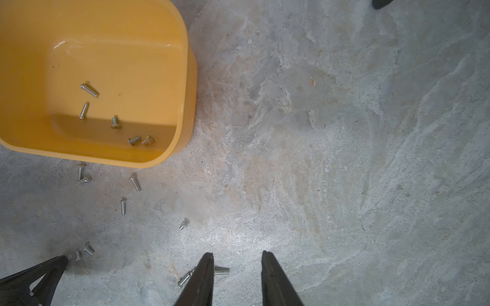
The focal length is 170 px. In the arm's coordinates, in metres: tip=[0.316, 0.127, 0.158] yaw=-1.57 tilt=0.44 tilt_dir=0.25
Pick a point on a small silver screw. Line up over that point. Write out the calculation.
Small silver screw: pixel (116, 125)
Going straight down, the gripper lands at: (251, 196)
Offset right in the picture ≈ -0.193 m
Offset up in the picture ≈ 0.093 m
Picture right, in the arm's axes = (cos(yaw), sin(yaw)) = (cos(-1.57), sin(-1.57)) = (0.001, -1.000)
Picture up, in the arm's axes = (-sin(yaw), cos(yaw)) = (1.000, 0.001)
Move = offset right * picture right + offset up * picture up = -0.193 * (0.001, -1.000) + 0.093 * (1.000, 0.001) = (0.093, 0.193) m
Goal = tip + move = (0.316, 0.127) + (0.093, 0.193) = (0.409, 0.320) m
Length of the move = sqrt(0.093^2 + 0.193^2) = 0.214 m
Lined up before the move (within 0.02 m)? 0.214 >= 0.02, so no
